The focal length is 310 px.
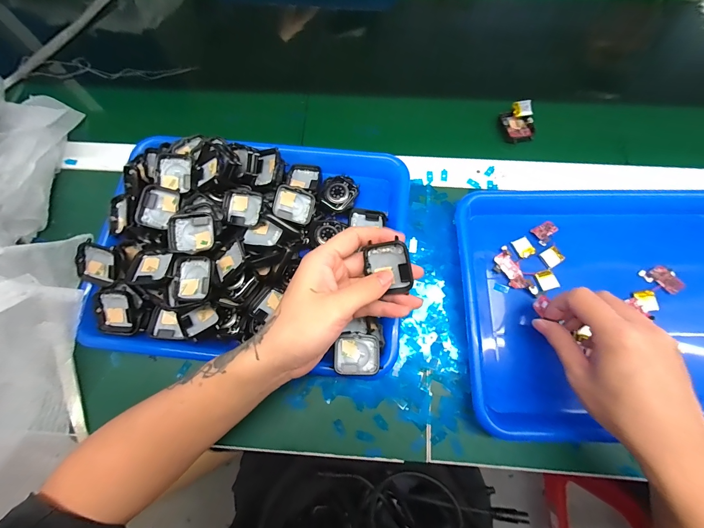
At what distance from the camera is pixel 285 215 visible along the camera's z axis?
13.26 inches

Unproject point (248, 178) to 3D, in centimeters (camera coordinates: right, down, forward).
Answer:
(-11.3, -9.4, 33.8)

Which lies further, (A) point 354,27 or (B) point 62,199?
(A) point 354,27

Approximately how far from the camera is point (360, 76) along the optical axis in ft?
3.403

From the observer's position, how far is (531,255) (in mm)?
343

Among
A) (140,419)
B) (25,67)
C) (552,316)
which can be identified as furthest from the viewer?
(25,67)

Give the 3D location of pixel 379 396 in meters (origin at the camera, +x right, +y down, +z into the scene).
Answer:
(0.029, 0.135, 0.315)

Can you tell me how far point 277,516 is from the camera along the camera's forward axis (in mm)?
367

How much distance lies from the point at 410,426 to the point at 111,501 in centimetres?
25.7

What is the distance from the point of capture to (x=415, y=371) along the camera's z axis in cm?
31.9

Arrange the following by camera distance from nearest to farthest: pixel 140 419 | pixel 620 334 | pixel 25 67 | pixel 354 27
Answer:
pixel 620 334
pixel 140 419
pixel 25 67
pixel 354 27

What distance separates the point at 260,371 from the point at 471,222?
0.265m

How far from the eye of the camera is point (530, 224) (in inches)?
13.92

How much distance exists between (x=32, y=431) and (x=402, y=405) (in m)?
0.377

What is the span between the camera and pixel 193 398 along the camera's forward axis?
0.236 m

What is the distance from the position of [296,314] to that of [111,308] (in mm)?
223

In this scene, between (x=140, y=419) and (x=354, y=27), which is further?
(x=354, y=27)

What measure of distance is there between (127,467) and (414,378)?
0.837 ft

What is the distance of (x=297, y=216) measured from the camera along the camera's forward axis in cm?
34.1

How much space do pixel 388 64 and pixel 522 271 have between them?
3.093 feet

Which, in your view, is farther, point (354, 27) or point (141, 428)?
point (354, 27)

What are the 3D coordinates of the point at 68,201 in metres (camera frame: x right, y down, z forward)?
(-0.364, -0.080, 0.394)

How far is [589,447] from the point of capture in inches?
11.66
